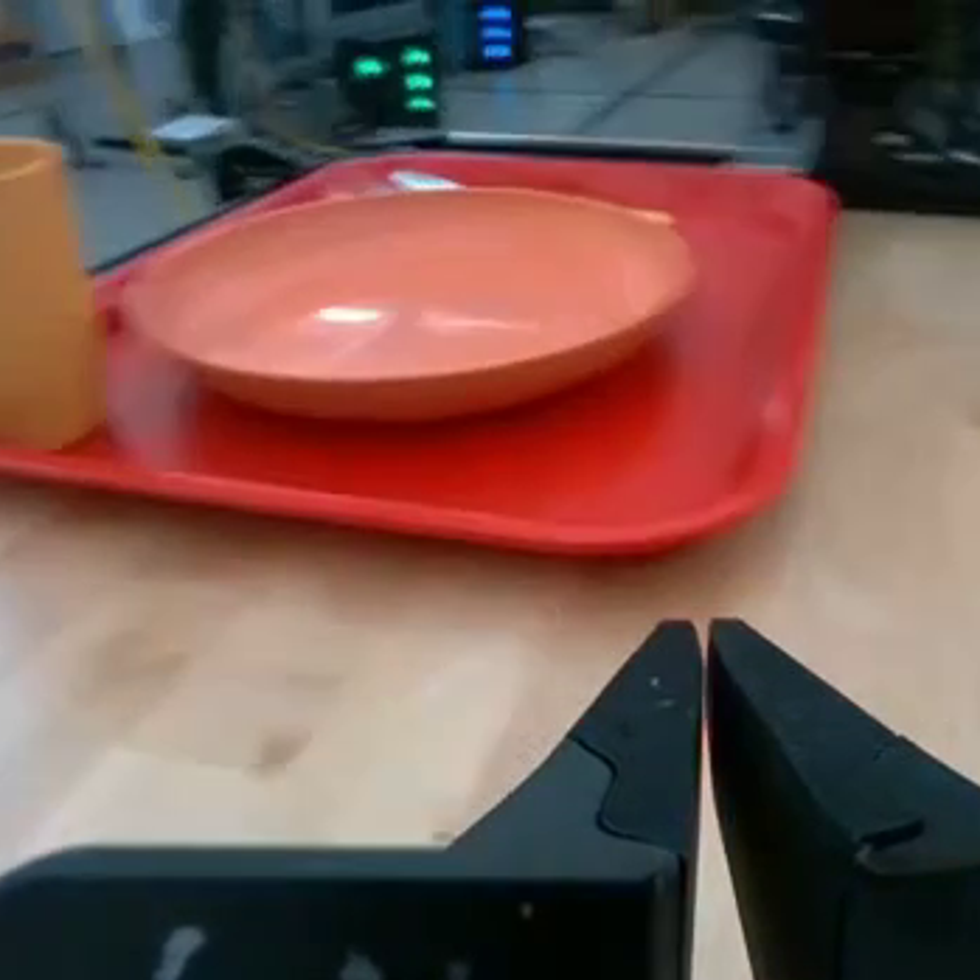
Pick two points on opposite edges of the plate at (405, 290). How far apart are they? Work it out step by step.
Real span ≈ 24.1 cm
Edge pixels: (136, 332), (697, 276)
Span in the image = √((697 - 136)² + (332 - 276)²) = 564 px
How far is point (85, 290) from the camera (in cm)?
34.0
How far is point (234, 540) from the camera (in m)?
0.313
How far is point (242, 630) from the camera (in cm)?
27.4
